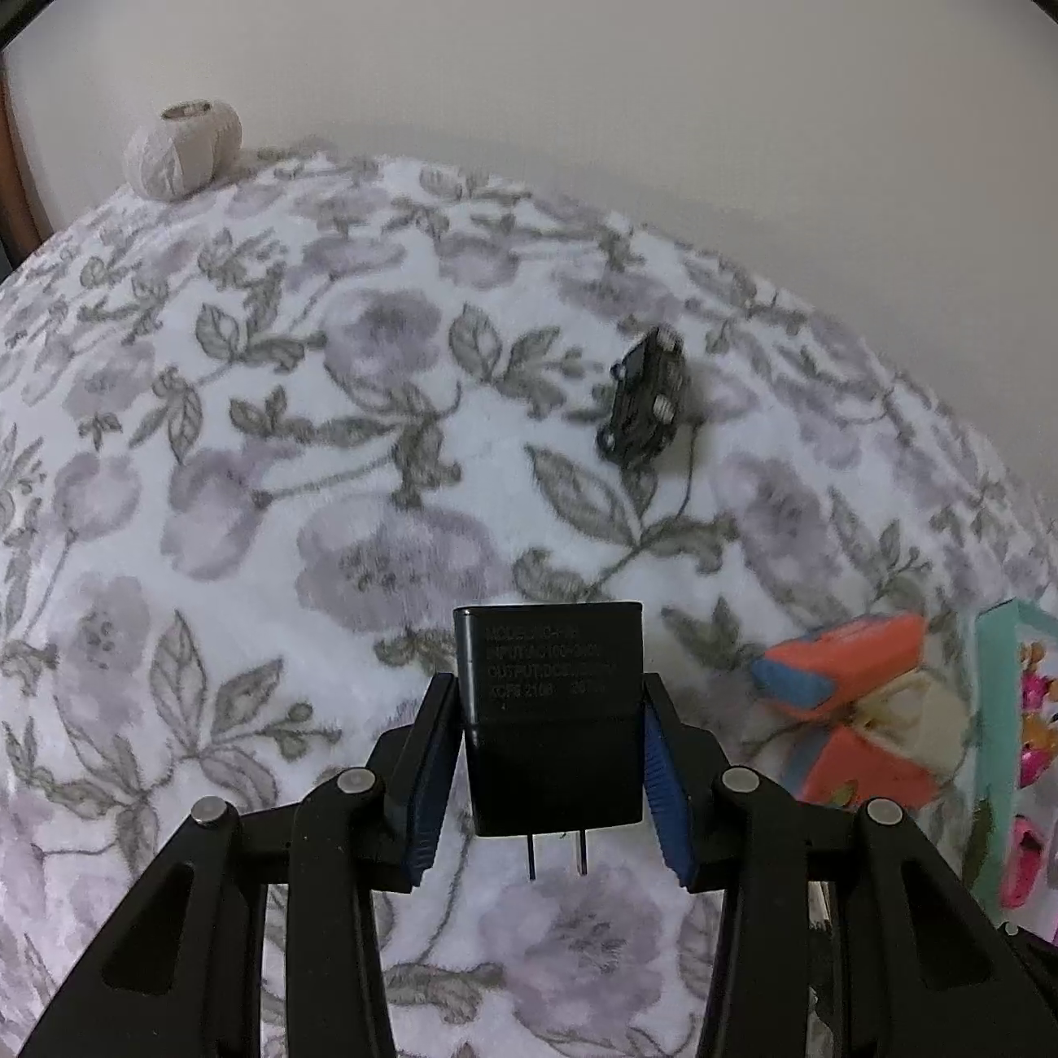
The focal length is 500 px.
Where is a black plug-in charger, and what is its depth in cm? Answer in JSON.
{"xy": [550, 681], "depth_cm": 10.2}
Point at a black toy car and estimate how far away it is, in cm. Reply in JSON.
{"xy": [649, 376], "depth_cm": 19.6}
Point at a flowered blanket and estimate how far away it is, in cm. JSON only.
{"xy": [207, 479], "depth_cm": 17.7}
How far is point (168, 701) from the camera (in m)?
0.14
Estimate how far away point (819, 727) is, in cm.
15.9
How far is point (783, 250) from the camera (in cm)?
29.1
